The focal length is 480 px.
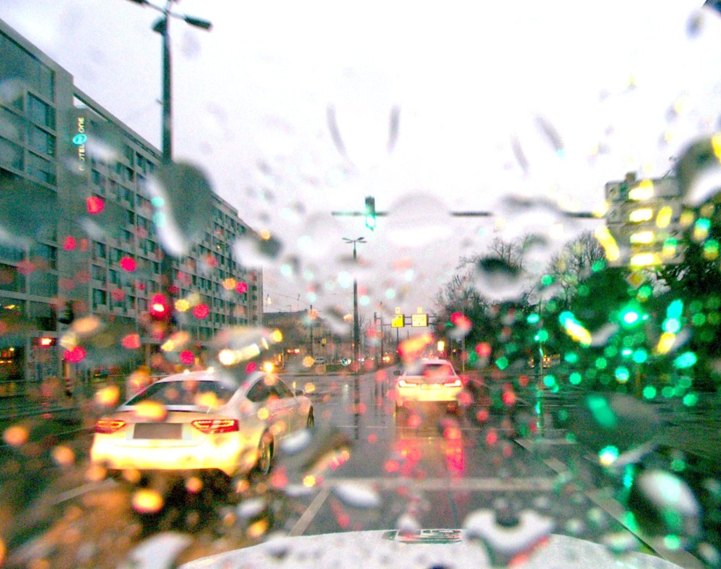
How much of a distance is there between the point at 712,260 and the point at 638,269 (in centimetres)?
162

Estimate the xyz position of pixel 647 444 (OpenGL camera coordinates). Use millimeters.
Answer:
(4930, -2688, -7477)

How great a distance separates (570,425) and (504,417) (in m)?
2.06

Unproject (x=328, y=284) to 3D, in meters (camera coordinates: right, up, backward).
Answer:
(-2.41, -0.17, -41.45)

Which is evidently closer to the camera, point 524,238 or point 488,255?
point 524,238

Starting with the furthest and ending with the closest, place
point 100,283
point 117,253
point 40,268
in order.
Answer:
point 117,253
point 100,283
point 40,268

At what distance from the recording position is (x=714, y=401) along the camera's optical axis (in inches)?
473

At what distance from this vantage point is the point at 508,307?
57850mm

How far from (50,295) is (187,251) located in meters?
27.9

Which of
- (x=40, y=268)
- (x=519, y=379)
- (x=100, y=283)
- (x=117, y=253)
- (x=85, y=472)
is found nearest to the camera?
(x=85, y=472)

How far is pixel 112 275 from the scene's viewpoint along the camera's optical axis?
65126 mm

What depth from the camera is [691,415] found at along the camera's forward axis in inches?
403

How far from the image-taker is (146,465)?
4.91 m

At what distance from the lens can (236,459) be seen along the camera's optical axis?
5170mm

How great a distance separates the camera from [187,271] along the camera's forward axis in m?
83.1

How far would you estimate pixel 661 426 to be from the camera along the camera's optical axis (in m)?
9.14

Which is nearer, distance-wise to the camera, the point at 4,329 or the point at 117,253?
the point at 4,329

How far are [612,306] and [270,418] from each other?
9385 millimetres

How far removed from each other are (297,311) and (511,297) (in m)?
27.3

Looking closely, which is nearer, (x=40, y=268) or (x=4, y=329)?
(x=4, y=329)

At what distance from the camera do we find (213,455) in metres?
5.02

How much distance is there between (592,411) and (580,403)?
0.46 metres

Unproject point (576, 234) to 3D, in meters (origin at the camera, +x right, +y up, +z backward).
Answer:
(5.68, 1.27, -12.25)
